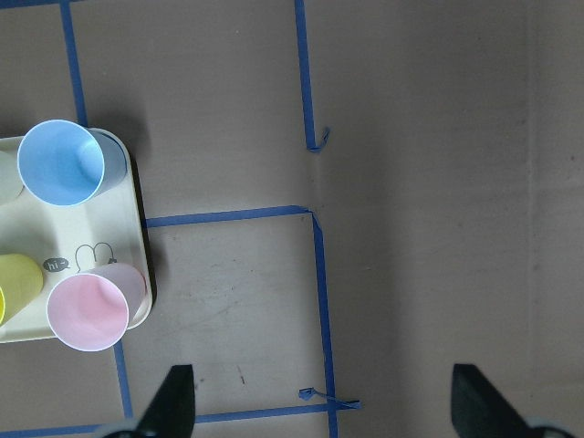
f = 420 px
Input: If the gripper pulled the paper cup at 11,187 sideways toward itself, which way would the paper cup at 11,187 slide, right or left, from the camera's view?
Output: Right.
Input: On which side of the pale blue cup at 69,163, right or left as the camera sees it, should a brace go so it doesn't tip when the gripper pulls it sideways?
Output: Right.
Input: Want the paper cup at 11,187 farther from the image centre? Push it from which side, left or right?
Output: Right.
